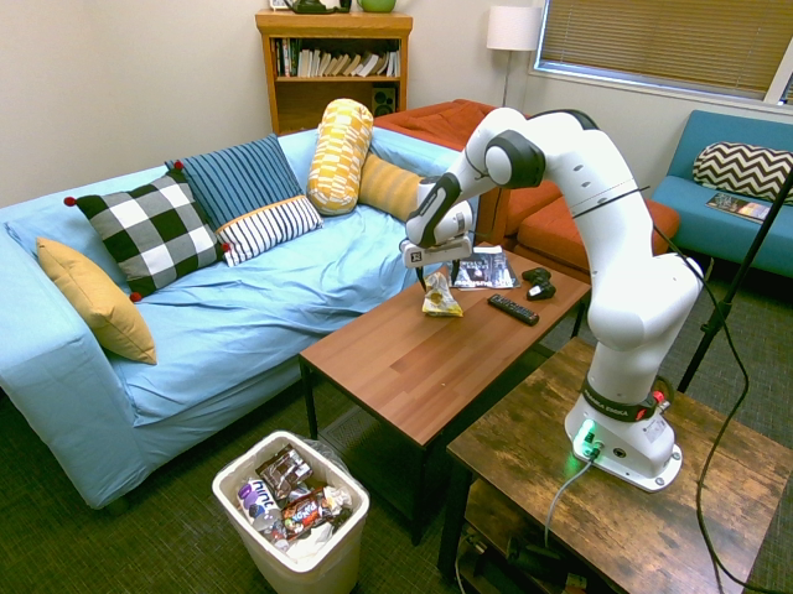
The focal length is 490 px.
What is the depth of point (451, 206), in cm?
107.4
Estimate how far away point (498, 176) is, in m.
1.004
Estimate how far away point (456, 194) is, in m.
1.046
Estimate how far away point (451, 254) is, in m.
1.393
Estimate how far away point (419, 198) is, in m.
1.273
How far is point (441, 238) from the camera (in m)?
1.195
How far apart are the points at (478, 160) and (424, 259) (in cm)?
43.3
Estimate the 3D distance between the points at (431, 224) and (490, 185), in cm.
17.2
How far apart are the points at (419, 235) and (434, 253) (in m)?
0.206
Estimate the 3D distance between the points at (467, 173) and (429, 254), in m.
0.386
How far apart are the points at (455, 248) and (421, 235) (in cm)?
23.0
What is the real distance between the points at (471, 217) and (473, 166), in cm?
22.5
